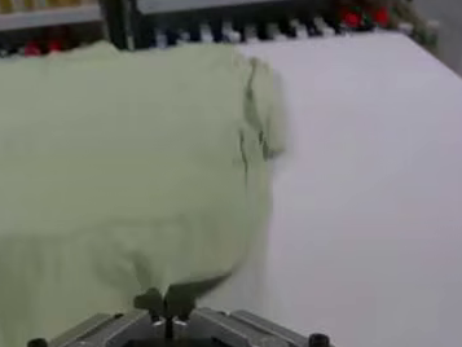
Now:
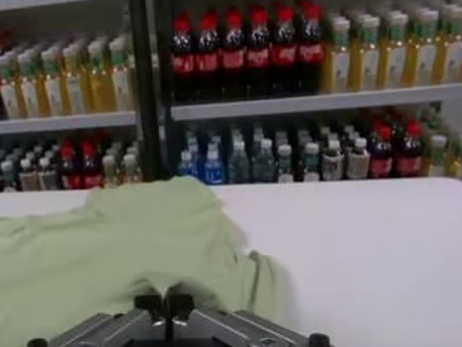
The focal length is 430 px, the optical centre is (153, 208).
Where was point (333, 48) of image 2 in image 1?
out of view
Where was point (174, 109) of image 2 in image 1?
[139, 1]
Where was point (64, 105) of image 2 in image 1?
[25, 0]
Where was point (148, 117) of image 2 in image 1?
[113, 8]
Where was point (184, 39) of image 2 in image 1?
out of view
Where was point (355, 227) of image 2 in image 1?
[295, 75]
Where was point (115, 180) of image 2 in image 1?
hidden
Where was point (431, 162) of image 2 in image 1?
hidden
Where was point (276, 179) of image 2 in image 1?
hidden
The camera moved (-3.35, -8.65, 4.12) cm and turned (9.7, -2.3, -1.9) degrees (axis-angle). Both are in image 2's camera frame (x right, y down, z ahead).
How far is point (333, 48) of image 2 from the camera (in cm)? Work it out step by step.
In image 1: out of view, so can't triangulate
Depth by eye ≈ 116.2 cm
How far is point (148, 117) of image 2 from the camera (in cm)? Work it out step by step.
In image 1: (113, 8)
Lens distortion: small
With the camera's turn undone = (113, 8) rotated by (-9.7, 2.3, 1.9) degrees = (137, 90)
Disparity in y = 90 − 117 = -27 px
Pixels from centre = 90 − 208 = -118 px
Depth = (focal length × move down − pixels from centre × move ahead) ÷ disparity = (430 × (-8.65) − (-118) × 4.12) ÷ (-27) = (-3719.5 − (-486.16)) ÷ (-27) = -3233.34 ÷ (-27) = 119.8 cm
